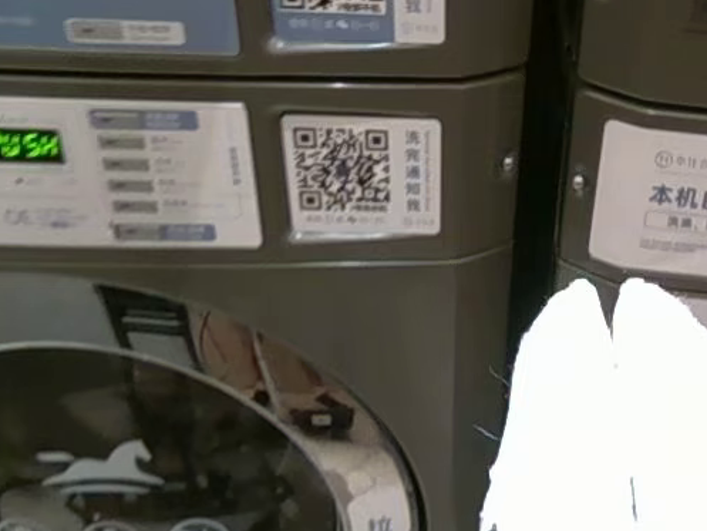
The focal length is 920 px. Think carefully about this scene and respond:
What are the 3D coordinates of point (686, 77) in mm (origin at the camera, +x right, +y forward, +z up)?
(197, 534, 113)

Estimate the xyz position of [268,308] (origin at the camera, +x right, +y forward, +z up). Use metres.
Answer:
(-0.058, 0.685, -0.031)

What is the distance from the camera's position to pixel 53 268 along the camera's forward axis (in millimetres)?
676

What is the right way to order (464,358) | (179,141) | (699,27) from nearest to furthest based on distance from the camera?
(699,27)
(179,141)
(464,358)

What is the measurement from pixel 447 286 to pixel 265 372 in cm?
15.8

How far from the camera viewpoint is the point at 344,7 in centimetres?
56.2

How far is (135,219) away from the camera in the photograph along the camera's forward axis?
64.6 cm

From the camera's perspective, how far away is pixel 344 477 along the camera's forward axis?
78.5 centimetres

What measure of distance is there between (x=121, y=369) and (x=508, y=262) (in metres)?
0.303

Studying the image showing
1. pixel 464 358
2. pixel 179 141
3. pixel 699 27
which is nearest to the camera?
pixel 699 27

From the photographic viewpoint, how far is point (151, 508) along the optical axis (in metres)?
0.826

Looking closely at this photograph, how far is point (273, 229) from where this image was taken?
0.647 m

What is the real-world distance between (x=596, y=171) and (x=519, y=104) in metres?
0.068

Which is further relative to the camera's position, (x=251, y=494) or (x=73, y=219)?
(x=251, y=494)

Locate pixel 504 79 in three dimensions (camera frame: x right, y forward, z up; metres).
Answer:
(0.097, 0.593, 0.118)

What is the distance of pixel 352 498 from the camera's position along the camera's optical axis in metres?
0.797

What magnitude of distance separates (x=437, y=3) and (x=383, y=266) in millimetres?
188

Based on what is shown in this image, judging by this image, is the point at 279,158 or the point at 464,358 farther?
the point at 464,358

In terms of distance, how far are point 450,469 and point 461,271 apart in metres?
0.202

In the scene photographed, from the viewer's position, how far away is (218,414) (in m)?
0.759

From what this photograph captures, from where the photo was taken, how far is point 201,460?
0.791m

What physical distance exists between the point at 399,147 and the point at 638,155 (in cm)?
15.3

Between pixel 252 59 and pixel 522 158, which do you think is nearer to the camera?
pixel 252 59
